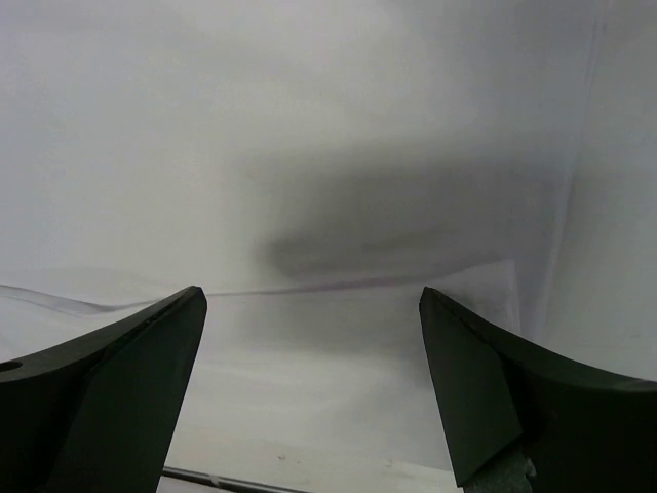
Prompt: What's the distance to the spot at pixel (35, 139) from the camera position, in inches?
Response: It's 7.0 in away.

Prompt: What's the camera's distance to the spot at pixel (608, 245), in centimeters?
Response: I'd estimate 13.8 cm.

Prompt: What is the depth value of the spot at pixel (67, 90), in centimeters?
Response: Its depth is about 16.0 cm.

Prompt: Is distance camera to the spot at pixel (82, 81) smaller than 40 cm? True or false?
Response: true

